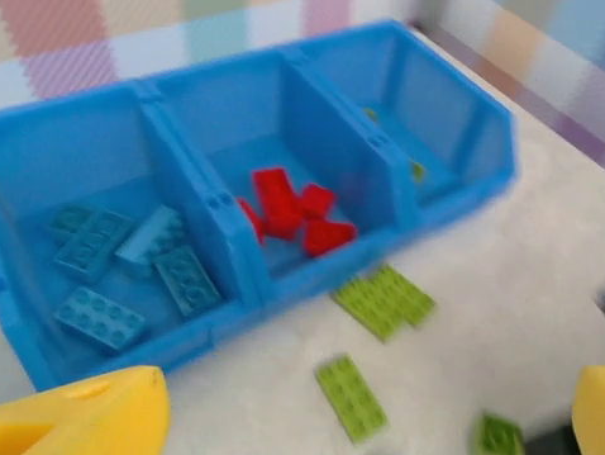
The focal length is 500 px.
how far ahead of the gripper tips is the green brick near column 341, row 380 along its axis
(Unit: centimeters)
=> 23.1 centimeters
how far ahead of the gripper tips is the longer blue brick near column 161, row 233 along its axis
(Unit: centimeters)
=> 31.6 centimeters
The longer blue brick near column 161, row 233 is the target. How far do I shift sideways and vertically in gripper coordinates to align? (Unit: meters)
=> left by 0.182 meters; down by 0.144 meters
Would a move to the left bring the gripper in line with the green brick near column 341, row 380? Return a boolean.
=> true
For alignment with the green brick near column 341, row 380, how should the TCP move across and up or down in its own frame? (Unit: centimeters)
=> left by 2.1 centimeters; down by 23.3 centimeters
